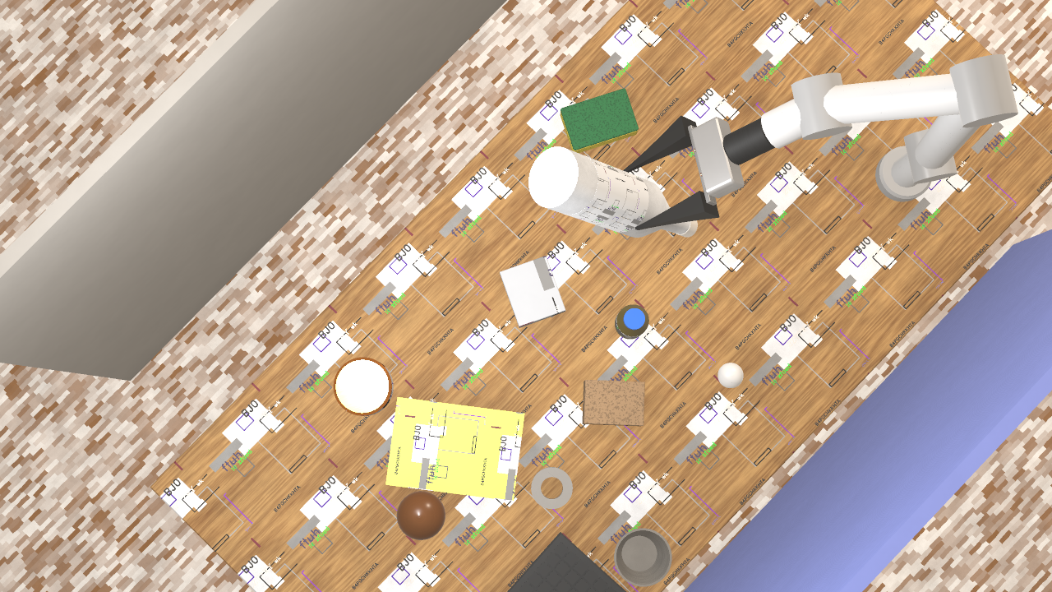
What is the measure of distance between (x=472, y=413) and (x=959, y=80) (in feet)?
2.993

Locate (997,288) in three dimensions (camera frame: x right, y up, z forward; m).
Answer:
(0.822, 0.014, 2.795)

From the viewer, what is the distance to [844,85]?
1860mm

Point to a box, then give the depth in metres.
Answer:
[613, 403], 2.275 metres

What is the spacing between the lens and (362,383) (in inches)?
91.28

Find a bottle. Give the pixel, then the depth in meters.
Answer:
(631, 321), 2.259 meters

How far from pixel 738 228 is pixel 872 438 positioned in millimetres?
492

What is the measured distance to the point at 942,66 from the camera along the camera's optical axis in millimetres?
2393

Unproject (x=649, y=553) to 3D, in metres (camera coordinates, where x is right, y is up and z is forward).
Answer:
(0.180, -0.374, 2.327)

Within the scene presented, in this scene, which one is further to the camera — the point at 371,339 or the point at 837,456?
the point at 837,456

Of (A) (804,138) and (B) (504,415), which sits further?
(B) (504,415)

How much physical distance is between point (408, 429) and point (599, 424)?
278mm

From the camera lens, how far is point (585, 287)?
7.759 feet

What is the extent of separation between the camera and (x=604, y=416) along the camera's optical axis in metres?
2.273

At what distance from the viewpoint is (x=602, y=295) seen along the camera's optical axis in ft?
7.755

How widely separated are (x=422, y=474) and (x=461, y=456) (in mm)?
62

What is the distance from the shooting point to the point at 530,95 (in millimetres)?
3069

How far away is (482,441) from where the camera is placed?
2335mm

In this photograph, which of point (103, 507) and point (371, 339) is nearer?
point (371, 339)
